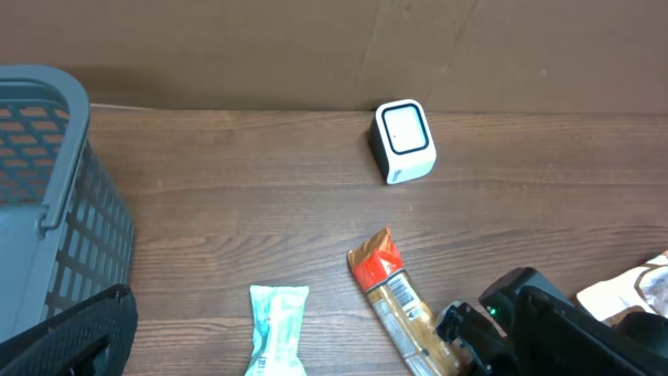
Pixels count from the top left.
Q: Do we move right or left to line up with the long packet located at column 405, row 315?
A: right
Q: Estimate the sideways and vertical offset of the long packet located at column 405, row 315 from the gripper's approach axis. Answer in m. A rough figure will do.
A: right 0.12, down 0.32
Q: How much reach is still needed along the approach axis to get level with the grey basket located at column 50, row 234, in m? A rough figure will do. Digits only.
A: 0.17
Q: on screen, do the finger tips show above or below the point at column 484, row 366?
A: Above.
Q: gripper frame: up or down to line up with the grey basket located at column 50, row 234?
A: down
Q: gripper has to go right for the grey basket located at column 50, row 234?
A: No.
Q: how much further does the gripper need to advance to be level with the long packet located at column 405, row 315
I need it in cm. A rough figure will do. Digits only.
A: 29
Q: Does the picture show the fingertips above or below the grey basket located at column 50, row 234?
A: Below.
